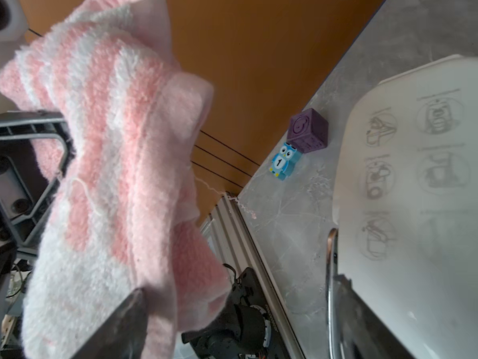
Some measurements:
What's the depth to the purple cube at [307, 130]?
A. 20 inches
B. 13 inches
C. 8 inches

A

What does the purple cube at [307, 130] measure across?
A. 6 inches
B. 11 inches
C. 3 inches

C

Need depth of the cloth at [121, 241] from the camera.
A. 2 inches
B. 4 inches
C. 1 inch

B

